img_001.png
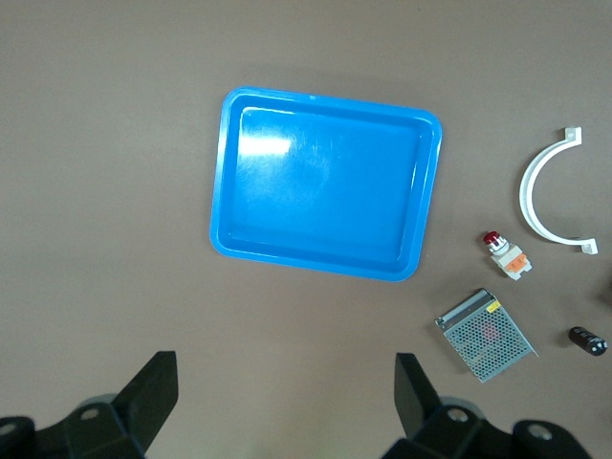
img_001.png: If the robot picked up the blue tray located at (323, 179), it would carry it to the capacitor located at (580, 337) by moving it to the right in the frame.
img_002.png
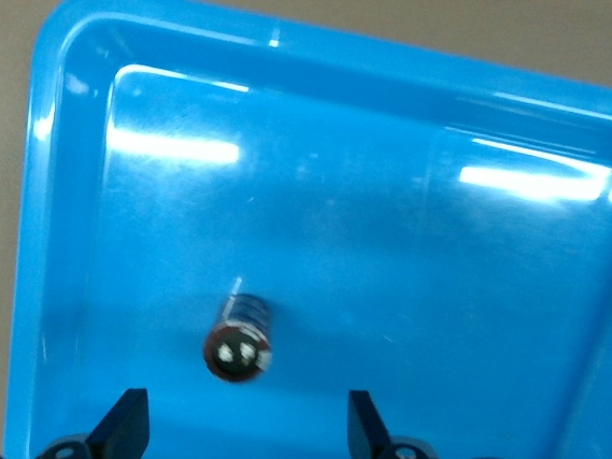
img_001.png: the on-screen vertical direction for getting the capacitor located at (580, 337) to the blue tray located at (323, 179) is up
